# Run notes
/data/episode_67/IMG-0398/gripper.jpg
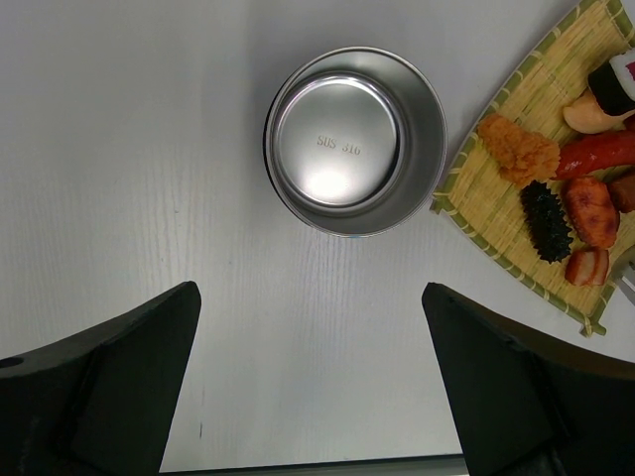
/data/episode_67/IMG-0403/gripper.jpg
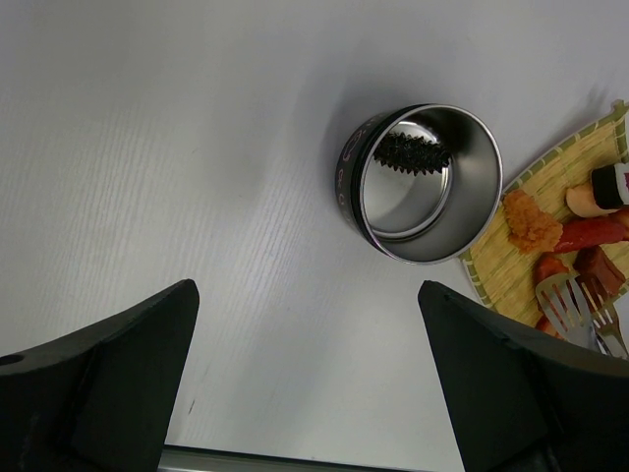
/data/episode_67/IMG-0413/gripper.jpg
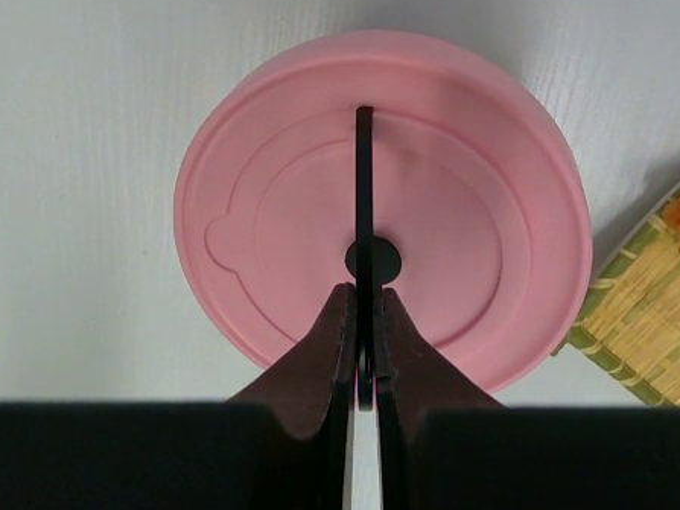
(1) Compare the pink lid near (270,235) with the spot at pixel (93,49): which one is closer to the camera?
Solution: pink lid near (270,235)
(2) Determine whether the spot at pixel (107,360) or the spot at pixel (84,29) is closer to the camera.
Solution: spot at pixel (84,29)
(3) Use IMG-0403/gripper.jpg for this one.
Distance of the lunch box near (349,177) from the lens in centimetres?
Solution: 28.3
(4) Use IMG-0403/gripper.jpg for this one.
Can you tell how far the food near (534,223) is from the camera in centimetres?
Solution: 35.0
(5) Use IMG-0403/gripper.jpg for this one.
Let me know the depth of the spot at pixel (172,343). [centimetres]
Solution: 12.1
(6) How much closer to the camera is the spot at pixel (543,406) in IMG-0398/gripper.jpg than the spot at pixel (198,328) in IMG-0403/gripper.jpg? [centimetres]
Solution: 25.0
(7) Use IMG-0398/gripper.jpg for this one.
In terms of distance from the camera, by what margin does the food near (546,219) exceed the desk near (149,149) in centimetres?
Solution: 4.2
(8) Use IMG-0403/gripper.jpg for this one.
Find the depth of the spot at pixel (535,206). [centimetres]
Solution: 34.8
